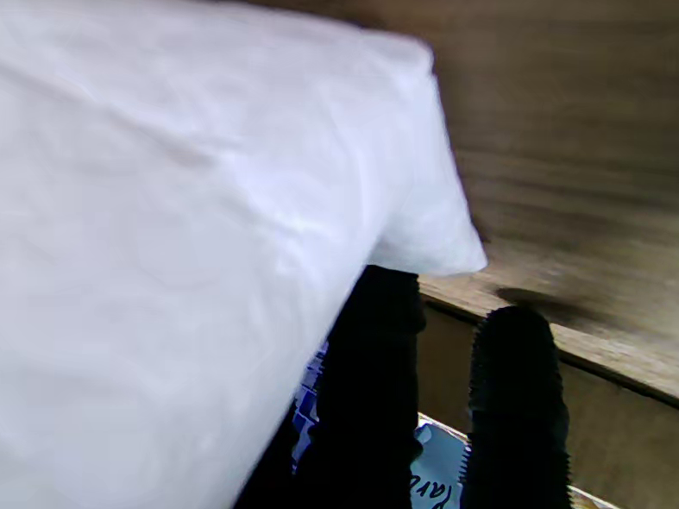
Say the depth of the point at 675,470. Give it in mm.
132 mm or so.

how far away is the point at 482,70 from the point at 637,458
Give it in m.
About 0.120 m apart.

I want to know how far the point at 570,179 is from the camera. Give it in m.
It's about 0.069 m away.

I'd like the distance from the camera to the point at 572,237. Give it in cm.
Around 8.3 cm.

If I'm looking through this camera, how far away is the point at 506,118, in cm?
Close to 6.3 cm.

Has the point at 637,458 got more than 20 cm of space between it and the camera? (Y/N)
N

